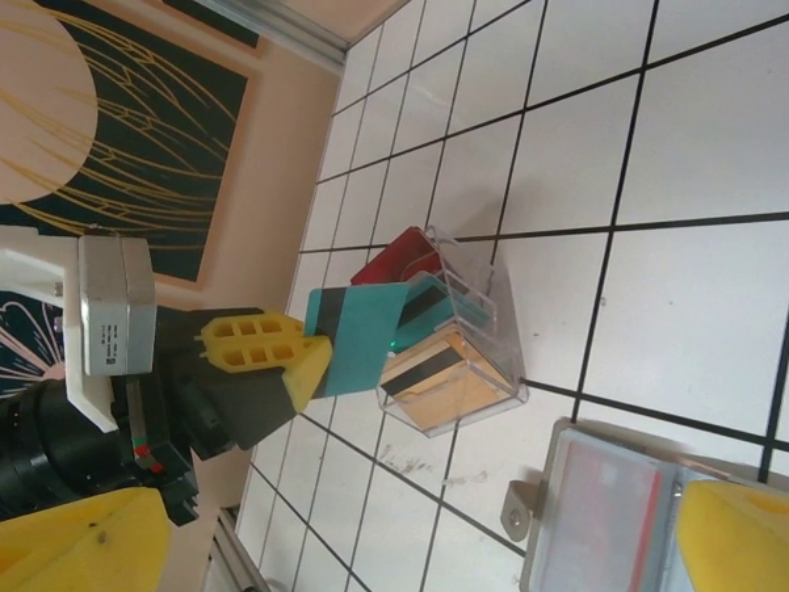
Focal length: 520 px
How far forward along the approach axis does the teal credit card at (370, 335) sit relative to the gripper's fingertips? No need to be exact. Along the gripper's pointing direction, the teal credit card at (370, 335) lies ahead of the fingertips by 19 centimetres.
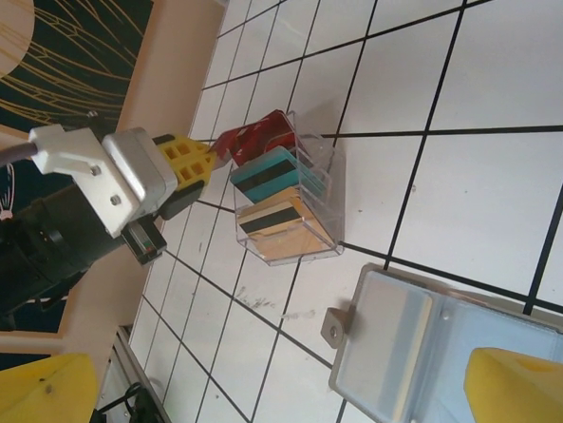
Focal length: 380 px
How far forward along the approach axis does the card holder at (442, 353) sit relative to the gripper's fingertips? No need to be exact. Along the gripper's pointing direction, the card holder at (442, 353) lies ahead of the fingertips by 11 centimetres.
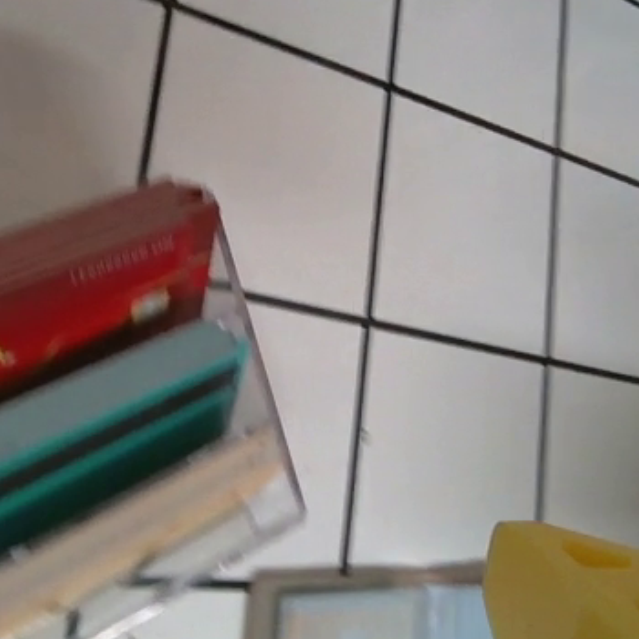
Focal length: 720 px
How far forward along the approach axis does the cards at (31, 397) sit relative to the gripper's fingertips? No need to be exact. Along the gripper's pointing direction, the cards at (31, 397) lies ahead of the fingertips by 7 centimetres.
